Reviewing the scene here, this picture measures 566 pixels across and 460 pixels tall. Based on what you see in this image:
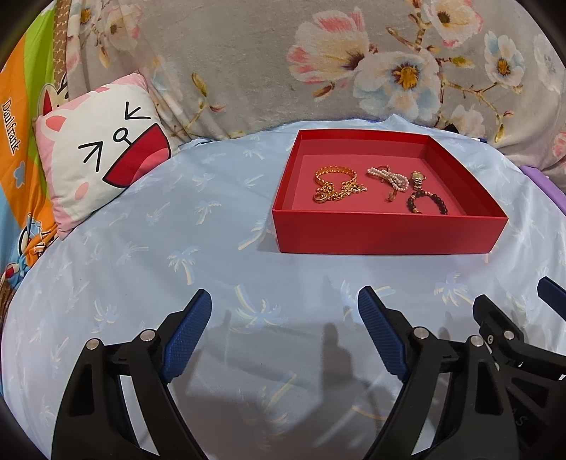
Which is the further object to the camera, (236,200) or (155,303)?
(236,200)

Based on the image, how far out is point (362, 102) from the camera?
0.418 metres

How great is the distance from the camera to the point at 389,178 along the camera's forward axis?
0.890 feet

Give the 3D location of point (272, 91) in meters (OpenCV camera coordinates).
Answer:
(-0.026, -0.316, 0.425)

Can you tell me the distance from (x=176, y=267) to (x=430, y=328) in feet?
0.775

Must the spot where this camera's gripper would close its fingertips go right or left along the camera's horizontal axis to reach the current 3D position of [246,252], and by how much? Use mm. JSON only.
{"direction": "left", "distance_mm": 36}

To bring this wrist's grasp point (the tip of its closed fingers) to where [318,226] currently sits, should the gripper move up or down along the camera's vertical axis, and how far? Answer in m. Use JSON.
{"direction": "up", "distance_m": 0.038}

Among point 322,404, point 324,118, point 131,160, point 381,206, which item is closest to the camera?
point 322,404

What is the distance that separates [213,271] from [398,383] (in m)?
0.179

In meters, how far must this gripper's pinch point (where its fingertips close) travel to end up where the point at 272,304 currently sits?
0.041

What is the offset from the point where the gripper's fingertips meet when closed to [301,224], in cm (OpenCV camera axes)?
(1.5, -3.9, 4.8)

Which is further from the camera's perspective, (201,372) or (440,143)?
(440,143)

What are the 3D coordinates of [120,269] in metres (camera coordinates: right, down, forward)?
(-0.195, 0.048, 0.205)

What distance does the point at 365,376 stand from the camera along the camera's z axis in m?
0.108

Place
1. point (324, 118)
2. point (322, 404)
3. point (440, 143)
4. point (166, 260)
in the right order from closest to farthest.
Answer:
point (322, 404)
point (166, 260)
point (440, 143)
point (324, 118)

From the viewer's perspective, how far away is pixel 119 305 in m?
0.165

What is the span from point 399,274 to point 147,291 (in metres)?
0.237

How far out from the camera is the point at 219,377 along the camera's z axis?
118 mm

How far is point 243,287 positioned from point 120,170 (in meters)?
0.401

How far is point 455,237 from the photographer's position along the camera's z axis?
156mm

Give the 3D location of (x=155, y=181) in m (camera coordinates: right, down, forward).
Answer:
(-0.258, -0.098, 0.378)

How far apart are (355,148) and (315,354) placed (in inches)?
13.21

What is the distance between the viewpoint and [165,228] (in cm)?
25.9

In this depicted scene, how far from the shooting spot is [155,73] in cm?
39.3

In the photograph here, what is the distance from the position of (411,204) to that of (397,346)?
0.216 m

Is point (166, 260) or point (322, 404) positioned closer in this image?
point (322, 404)

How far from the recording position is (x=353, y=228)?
0.561 feet
